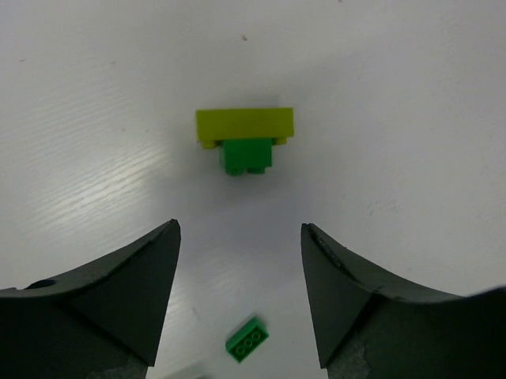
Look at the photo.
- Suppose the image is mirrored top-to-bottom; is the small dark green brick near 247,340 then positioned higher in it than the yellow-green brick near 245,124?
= yes
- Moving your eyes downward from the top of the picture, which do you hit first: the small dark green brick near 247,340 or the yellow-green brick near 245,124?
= the yellow-green brick
